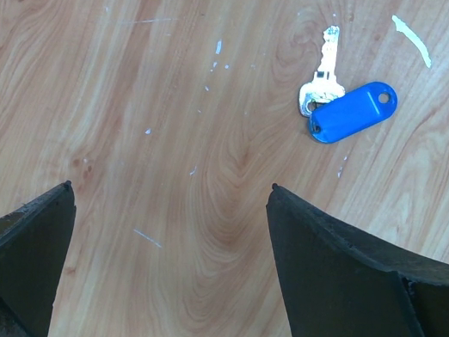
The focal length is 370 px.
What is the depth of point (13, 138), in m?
0.279
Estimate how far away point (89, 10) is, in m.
0.258
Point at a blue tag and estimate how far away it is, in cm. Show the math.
Pixel: (359, 110)
Opposite edges: (311, 131), (394, 93)
Apparent size = sqrt((394 - 311)^2 + (131 - 93)^2) = 91 px
Actual size ≈ 4.8 cm
Depth = focal length * actual size / apparent size = 370 * 4.8 / 91 = 19.5 cm
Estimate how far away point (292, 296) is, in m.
0.118
